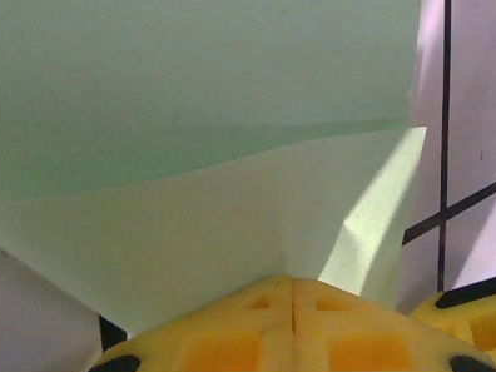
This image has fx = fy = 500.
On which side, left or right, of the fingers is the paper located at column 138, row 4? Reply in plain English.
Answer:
Easy: left.
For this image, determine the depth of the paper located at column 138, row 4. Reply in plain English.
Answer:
Around 7.0 centimetres.
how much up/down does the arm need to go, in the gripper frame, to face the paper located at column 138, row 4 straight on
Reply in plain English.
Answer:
About 5.6 centimetres up.
